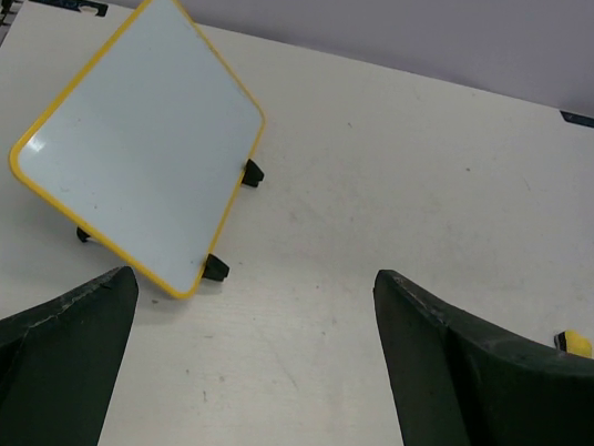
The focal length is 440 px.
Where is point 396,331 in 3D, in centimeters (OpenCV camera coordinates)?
(2.8, 3.1, 12.5)

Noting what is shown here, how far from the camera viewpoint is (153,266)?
403mm

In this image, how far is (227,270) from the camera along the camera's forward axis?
1.534ft

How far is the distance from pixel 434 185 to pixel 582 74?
1.413 feet

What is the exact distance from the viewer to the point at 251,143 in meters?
0.565

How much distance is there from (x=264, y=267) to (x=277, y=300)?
0.042 m

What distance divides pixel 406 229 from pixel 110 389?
0.526 m

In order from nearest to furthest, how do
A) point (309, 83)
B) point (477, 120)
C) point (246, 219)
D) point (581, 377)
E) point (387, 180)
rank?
point (581, 377) → point (246, 219) → point (387, 180) → point (309, 83) → point (477, 120)

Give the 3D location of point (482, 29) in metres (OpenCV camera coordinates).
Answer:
(0.314, -0.327, 0.757)

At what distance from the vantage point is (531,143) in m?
0.813

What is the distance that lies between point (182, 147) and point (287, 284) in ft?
0.638

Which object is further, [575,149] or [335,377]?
[575,149]

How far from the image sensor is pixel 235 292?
0.480m

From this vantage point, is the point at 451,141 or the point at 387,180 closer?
the point at 387,180

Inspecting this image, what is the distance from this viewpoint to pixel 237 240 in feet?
1.694

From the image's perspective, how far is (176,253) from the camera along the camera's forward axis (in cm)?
43.3

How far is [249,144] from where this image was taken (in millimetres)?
562

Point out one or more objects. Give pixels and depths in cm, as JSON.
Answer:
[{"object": "eraser", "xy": [573, 343], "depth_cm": 56.6}]
